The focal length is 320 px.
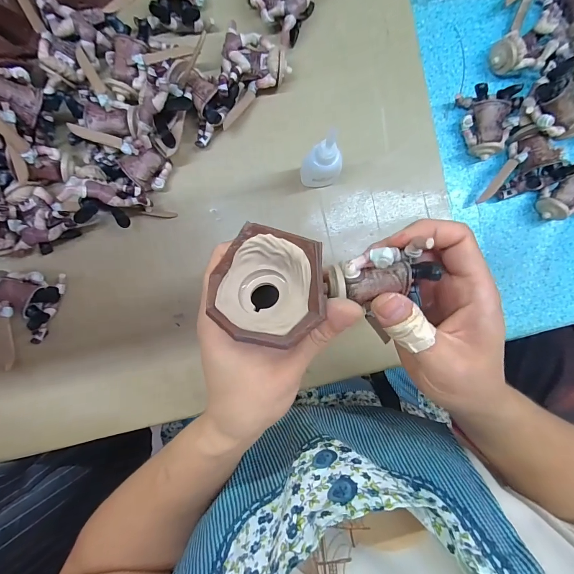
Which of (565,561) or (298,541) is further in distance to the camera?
(565,561)

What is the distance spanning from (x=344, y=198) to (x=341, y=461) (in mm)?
219

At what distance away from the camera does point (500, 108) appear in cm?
28.0

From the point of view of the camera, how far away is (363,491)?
0.169 meters

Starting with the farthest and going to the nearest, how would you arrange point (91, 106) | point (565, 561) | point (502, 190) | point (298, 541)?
point (502, 190) > point (91, 106) > point (565, 561) > point (298, 541)

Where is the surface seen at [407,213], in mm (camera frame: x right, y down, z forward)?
(115, -71, 306)

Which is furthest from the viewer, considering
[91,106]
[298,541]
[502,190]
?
[502,190]

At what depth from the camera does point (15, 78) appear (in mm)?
245

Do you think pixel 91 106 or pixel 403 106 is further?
pixel 403 106

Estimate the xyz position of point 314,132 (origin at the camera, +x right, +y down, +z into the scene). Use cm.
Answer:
(2.6, -14.4, 29.9)

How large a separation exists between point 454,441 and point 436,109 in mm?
299

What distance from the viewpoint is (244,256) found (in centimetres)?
17.5

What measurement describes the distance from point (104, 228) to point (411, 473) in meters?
0.322

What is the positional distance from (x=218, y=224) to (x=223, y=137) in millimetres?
80

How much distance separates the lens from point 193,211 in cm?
30.0

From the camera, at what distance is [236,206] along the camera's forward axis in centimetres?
30.2

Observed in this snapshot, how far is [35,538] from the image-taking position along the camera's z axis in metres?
0.280

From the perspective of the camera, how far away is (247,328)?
0.160m

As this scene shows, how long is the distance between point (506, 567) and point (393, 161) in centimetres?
29.9

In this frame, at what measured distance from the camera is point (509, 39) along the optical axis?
0.277 m

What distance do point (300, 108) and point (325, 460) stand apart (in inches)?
11.49

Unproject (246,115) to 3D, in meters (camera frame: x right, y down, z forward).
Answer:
(-0.037, -0.158, 0.295)

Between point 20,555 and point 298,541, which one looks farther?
point 20,555
